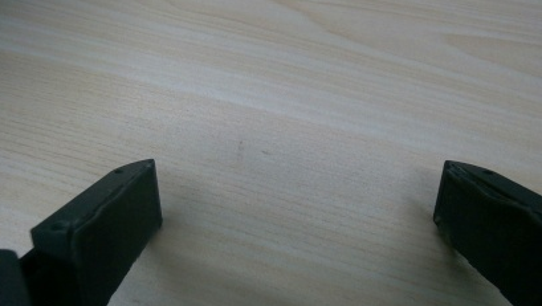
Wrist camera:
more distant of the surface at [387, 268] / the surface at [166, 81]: the surface at [166, 81]
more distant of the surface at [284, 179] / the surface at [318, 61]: the surface at [318, 61]
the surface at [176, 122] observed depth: 116 millimeters
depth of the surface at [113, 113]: 118 millimeters
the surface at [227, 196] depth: 101 millimeters
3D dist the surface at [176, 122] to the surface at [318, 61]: 68 millimeters
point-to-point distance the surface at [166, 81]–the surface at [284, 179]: 69 millimeters
